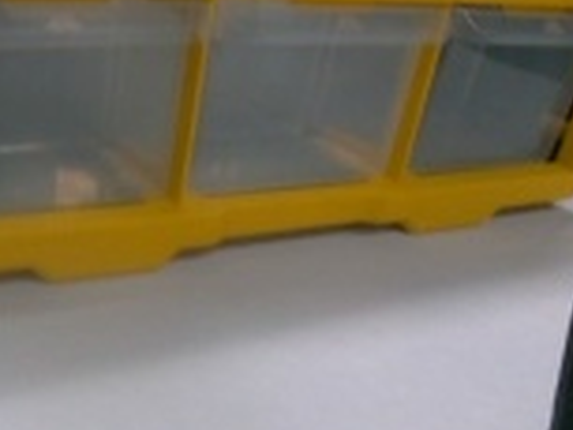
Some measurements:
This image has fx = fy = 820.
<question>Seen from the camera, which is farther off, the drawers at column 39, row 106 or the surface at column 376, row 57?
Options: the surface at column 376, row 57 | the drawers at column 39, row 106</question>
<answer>the surface at column 376, row 57</answer>
